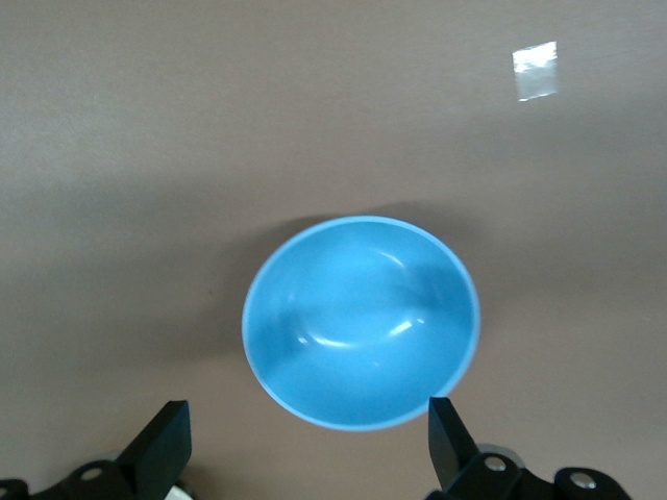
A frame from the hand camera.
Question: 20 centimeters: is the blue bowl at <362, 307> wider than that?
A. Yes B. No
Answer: B. No

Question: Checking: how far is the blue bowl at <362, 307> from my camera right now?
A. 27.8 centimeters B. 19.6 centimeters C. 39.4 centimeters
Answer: A. 27.8 centimeters

